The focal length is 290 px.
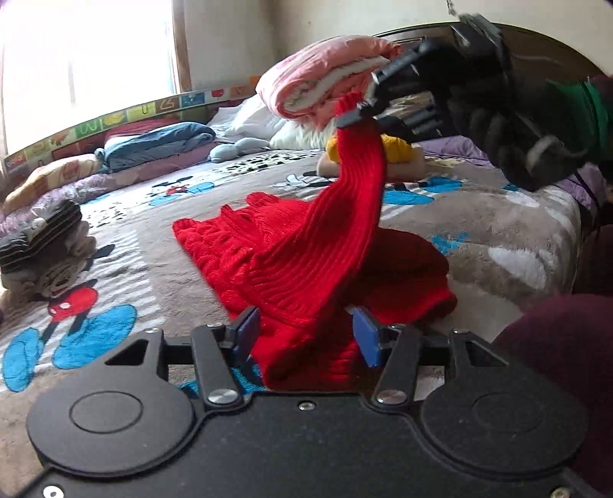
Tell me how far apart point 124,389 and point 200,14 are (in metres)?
2.21

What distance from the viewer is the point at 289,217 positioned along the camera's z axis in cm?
36.0

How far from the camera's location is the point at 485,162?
0.68 metres

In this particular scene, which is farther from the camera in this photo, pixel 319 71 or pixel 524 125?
pixel 319 71

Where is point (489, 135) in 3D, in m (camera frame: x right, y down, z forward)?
(0.138, -0.085, 0.174)

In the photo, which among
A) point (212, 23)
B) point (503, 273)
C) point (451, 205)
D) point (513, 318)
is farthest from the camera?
point (212, 23)

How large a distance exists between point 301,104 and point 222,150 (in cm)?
38.4

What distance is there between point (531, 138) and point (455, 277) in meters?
0.16

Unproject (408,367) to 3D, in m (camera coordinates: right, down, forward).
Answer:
(0.028, 0.033, 0.071)

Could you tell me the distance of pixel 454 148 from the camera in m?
0.75

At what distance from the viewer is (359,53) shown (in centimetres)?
95.4

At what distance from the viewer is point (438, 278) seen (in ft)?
0.78

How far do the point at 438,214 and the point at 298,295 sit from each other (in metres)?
0.28

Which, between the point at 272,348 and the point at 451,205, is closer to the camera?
the point at 272,348

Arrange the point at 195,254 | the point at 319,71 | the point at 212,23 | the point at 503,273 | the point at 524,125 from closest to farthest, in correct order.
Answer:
the point at 524,125 < the point at 503,273 < the point at 195,254 < the point at 319,71 < the point at 212,23

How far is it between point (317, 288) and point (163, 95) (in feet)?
6.28

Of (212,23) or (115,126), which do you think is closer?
(115,126)

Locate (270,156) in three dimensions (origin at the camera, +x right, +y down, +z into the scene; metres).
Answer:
(-0.141, -0.333, 1.021)

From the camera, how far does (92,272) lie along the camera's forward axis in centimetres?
34.7

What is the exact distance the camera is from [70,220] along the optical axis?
0.37 metres

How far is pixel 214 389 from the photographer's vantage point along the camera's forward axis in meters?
0.06

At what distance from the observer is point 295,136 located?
43.17 inches

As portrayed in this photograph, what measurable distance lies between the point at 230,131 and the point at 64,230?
1.12 metres
